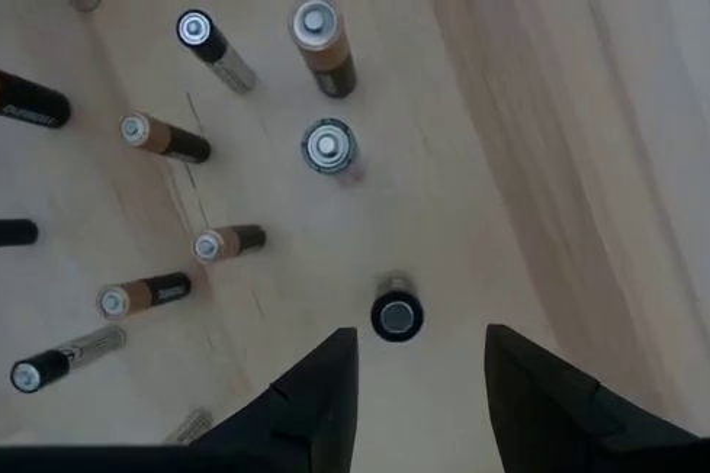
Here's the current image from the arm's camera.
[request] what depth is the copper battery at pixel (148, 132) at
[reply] It's about 12.8 cm away.
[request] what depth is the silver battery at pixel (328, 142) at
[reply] It's about 11.9 cm away.
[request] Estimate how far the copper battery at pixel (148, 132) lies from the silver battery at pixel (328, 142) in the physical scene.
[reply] It's about 5.1 cm.
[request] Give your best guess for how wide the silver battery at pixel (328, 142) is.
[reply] Close to 1.5 cm.
